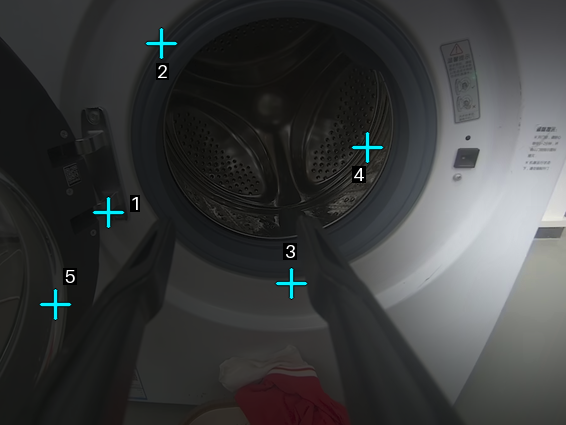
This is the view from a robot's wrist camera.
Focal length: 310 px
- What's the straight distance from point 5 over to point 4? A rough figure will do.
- About 0.69 m
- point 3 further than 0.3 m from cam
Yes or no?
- Yes
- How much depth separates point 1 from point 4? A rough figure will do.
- About 0.41 m
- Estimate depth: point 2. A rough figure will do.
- About 0.30 m
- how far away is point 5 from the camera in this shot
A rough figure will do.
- About 0.22 m
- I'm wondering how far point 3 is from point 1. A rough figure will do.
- About 0.26 m
